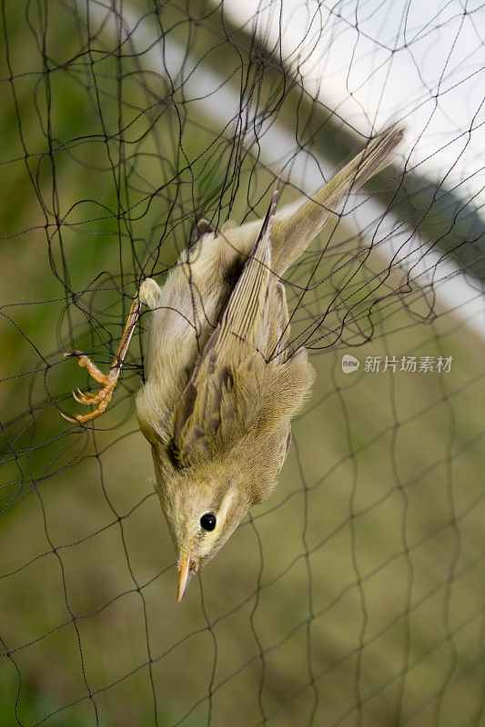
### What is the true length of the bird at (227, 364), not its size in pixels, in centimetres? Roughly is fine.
Probably 11 cm.

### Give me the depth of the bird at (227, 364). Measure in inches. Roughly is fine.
The camera is 9 in from the bird at (227, 364).

